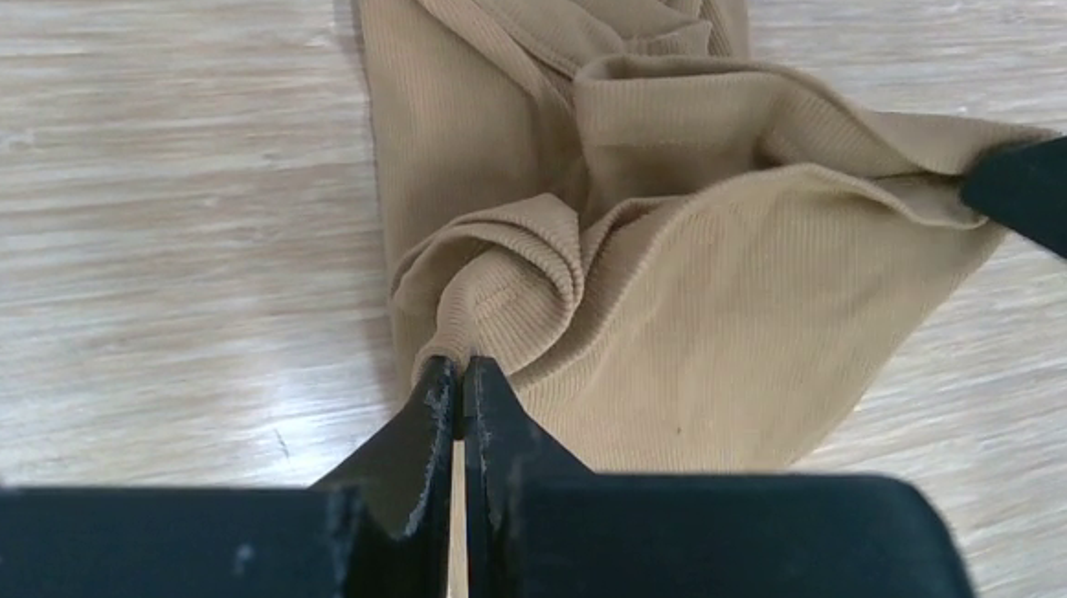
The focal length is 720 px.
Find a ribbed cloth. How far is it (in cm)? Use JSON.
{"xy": [685, 241], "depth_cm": 16.8}
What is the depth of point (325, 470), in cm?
24.1
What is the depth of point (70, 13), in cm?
19.9
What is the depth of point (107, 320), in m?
0.213
